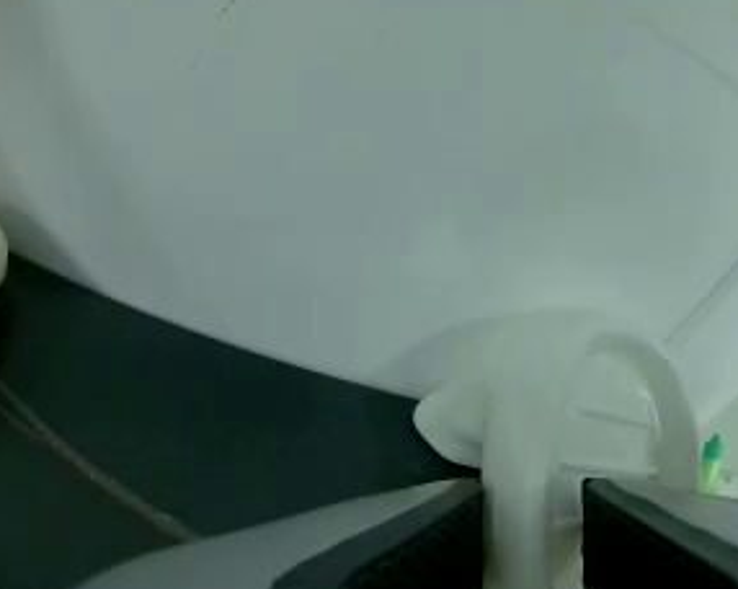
Q: Is pixel (403, 32) in front of pixel (334, 370), as seen from the camera? Return a boolean.
A: true
Q: Is pixel (238, 195) in front of pixel (385, 396), as seen from the camera? Return a boolean.
A: true
Q: What is the direct line distance between pixel (403, 32) and pixel (385, 396)?
A: 12.6 cm
Q: Not the pixel distance, the real one: how far is pixel (334, 370) from pixel (496, 574)?
A: 9.0 cm
